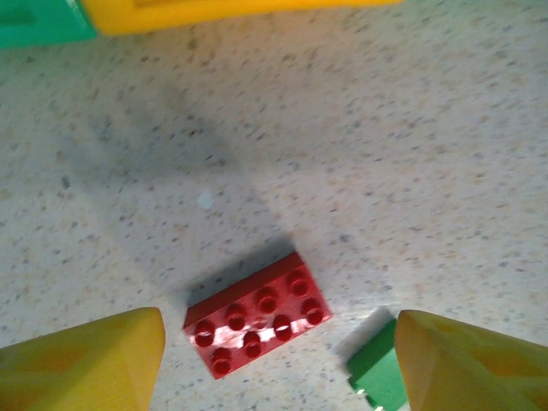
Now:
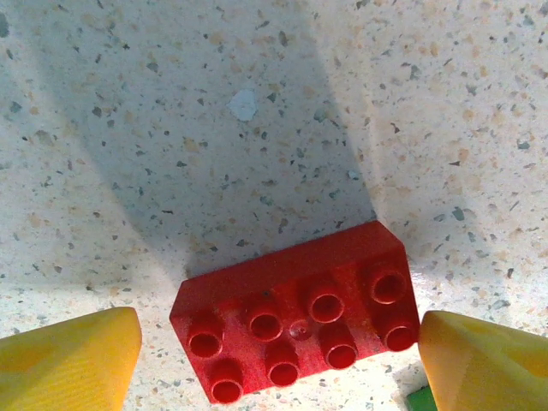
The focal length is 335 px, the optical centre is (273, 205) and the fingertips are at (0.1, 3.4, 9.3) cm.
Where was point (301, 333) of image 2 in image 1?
[259, 324]
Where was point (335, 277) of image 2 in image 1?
[273, 288]
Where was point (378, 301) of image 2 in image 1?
[296, 297]
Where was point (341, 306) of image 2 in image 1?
[278, 304]
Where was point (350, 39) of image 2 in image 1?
[257, 156]
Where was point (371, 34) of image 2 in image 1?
[268, 152]
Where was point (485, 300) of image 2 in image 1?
[376, 288]
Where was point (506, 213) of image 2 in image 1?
[371, 233]
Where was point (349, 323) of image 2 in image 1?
[286, 313]
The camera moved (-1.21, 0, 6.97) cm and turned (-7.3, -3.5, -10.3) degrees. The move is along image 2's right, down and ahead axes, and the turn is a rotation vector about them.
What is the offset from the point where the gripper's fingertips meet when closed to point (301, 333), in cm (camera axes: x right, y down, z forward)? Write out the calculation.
Same point in image 1: (259, 324)
Lens distortion: small
Corrected for the turn = (259, 324) rotated by (7.3, 3.5, 10.3) degrees = (263, 275)
Disparity in y = 275 − 333 = -58 px
Pixels from centre = 275 − 205 = 70 px
Depth = (focal length × move down − pixels from centre × move ahead) / disparity = (335 × 0 − 70 × 6.97) / (-58) = (0 − 487.9) / (-58) = -487.9 / (-58) = 8.4 cm
Right of the camera = (x − centre x) × depth / focal length = (301 − 273) × 8.4 / 335 = 0.7 cm
Down from the camera = (y − centre y) × depth / focal length = (333 − 205) × 8.4 / 335 = 3.2 cm
Offset = (right, down, depth) − fingertips = (0.7, 3.2, 8.4) − (0.1, 3.4, 9.3) = (0.6, -0.2, -0.9) cm
If I closed now, would that point be between the fingertips? yes
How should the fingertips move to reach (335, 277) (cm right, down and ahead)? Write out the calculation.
Same point in image 1: (273, 288)
Lens distortion: small
Corrected for the turn = (273, 288) rotated by (7.3, 3.5, 10.3) degrees = (282, 245)
Disparity in x = 282 − 335 = -53 px
Pixels from centre = 282 − 273 = 9 px
Depth = (focal length × move right − pixels from centre × move ahead) / disparity = (335 × (-1.21) − 9 × 6.97) / (-53) = (-405.35 − 62.73) / (-53) = -468.08 / (-53) = 8.8 cm
Right of the camera = (x − centre x) × depth / focal length = (335 − 273) × 8.8 / 335 = 1.6 cm
Down from the camera = (y − centre y) × depth / focal length = (277 − 205) × 8.8 / 335 = 1.9 cm
Offset = (right, down, depth) − fingertips = (1.6, 1.9, 8.8) − (0.1, 3.4, 9.3) = (1.5, -1.5, -0.5) cm
If I closed now, would that point be between the fingertips? maybe
